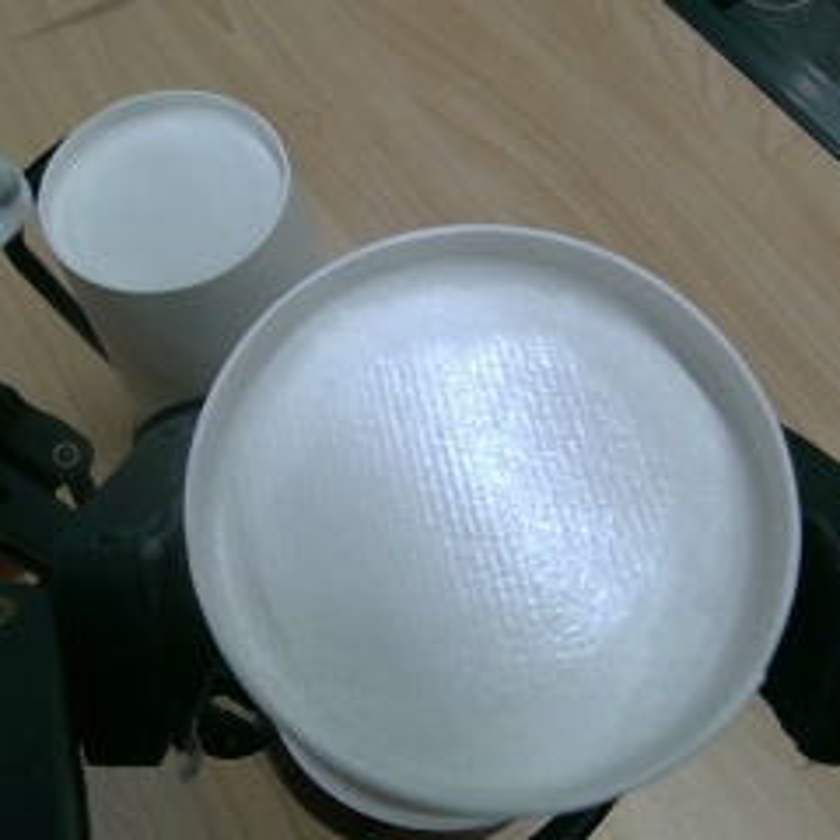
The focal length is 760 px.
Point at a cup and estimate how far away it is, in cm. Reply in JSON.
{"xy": [176, 225], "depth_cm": 16.2}
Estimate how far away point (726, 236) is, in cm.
33.4
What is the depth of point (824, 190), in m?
0.343
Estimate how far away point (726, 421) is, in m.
0.078
